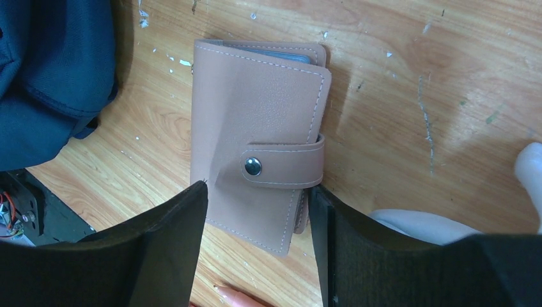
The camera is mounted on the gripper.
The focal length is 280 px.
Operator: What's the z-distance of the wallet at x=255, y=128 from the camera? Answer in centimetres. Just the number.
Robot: 13.1
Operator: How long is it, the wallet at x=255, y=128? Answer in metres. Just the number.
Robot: 0.107
